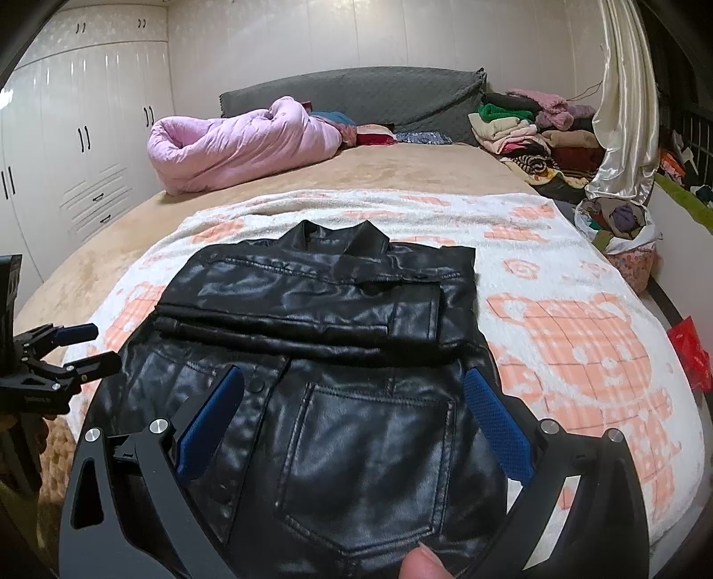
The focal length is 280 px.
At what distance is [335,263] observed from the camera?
0.35m

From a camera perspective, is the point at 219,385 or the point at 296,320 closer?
the point at 219,385

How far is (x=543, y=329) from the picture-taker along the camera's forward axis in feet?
0.90

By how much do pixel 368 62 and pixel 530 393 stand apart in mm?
2321

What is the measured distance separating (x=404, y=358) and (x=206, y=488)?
222 mm

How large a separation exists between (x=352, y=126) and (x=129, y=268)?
136.8 cm

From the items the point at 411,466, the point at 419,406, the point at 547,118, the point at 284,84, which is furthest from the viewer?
the point at 284,84

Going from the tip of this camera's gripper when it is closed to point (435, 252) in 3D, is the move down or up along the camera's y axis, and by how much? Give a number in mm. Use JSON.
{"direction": "up", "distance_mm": 91}

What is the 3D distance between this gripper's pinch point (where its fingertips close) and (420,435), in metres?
0.12

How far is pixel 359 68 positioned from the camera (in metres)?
1.55

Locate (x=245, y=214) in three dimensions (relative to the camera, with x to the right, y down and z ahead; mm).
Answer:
(-265, -190, 604)

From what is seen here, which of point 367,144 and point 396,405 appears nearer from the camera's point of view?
point 396,405

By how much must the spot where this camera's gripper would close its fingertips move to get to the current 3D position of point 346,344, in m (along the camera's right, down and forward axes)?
(-0.009, 0.014, 0.137)

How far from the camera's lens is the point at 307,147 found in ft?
3.49

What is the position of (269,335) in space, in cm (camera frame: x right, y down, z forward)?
(-9.2, 4.5, 28.1)

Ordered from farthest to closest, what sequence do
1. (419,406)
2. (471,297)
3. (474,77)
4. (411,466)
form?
(474,77) > (471,297) > (419,406) > (411,466)

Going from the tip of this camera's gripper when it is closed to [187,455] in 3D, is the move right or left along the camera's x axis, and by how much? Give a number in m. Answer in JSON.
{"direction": "left", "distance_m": 0.050}

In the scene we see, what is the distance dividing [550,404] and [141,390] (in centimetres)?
43.4

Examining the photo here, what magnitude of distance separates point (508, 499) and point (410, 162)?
3.790 feet

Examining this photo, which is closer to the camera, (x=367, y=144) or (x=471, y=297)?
(x=471, y=297)

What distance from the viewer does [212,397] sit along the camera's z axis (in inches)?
3.30

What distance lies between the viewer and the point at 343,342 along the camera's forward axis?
0.27 metres

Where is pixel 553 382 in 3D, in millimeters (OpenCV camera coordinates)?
(207, 93, 219)

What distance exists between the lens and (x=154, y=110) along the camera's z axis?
1.65 metres

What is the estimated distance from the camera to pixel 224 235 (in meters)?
0.55

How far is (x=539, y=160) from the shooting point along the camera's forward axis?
114.8cm

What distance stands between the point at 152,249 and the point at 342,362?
58.9cm
